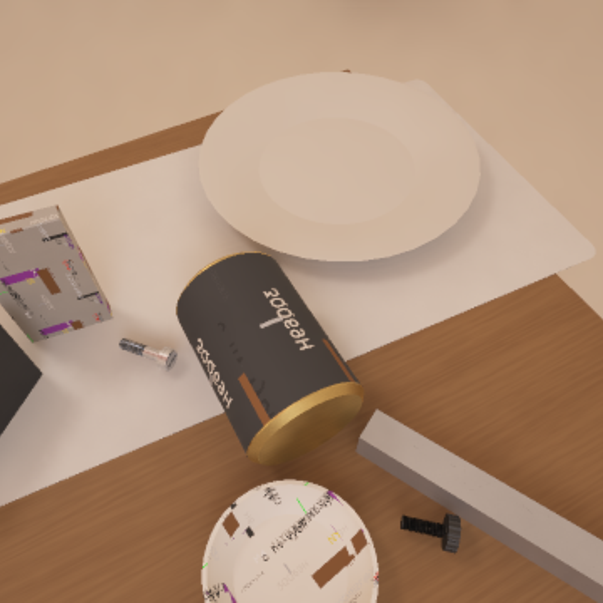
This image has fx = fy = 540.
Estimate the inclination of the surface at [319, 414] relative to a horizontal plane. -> About 90°
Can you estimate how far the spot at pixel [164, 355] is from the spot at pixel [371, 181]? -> About 9.0 inches
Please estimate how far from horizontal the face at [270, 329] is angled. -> About 3°
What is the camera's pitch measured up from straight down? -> About 34°
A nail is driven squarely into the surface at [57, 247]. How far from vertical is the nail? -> About 90°
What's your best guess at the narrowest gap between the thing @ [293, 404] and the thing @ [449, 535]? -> About 2.2 inches
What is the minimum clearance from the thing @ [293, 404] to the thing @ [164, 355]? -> About 0.6 inches
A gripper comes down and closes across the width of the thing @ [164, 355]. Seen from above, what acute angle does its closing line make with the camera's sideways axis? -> About 70°
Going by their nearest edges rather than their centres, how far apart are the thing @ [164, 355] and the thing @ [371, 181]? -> About 4.0 inches
